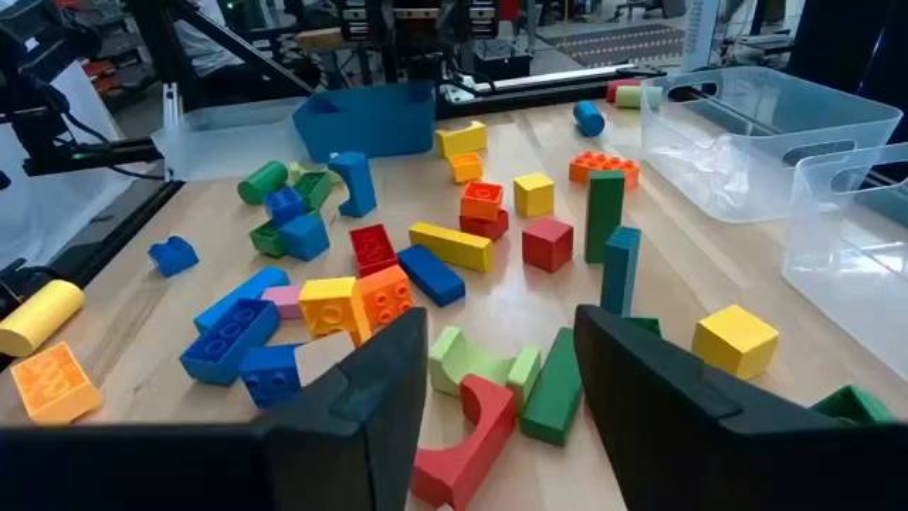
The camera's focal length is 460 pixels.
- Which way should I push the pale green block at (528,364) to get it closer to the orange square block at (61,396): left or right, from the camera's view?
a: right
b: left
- b
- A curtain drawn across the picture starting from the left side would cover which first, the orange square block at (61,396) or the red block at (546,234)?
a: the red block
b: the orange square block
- b
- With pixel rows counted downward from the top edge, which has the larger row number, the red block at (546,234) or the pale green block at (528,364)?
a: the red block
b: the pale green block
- b
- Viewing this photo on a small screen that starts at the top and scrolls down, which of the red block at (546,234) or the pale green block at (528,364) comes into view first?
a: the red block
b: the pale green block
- a
